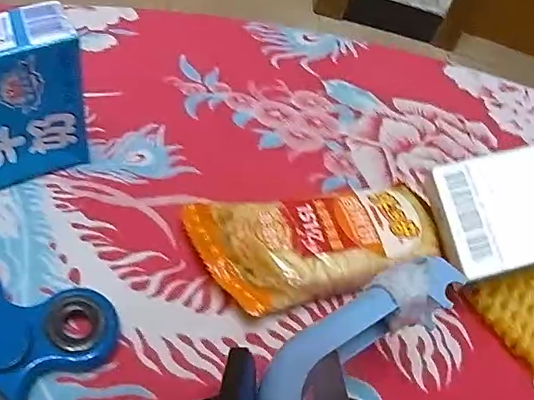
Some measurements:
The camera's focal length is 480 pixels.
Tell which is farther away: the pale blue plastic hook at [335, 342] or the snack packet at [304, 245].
That's the snack packet.
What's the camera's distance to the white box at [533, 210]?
16.8cm.
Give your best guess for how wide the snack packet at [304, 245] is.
Around 3.7cm, I'd say.
